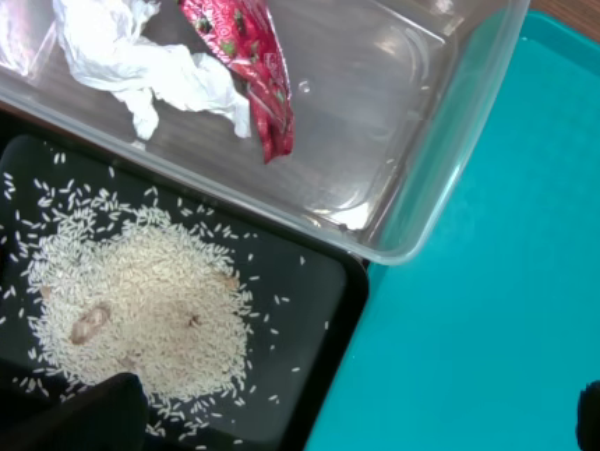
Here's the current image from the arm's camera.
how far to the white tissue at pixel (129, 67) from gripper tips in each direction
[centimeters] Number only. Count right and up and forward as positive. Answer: [-14.2, +4.5, +21.8]
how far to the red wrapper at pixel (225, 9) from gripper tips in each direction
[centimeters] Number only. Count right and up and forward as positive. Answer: [-8.7, +7.7, +24.4]
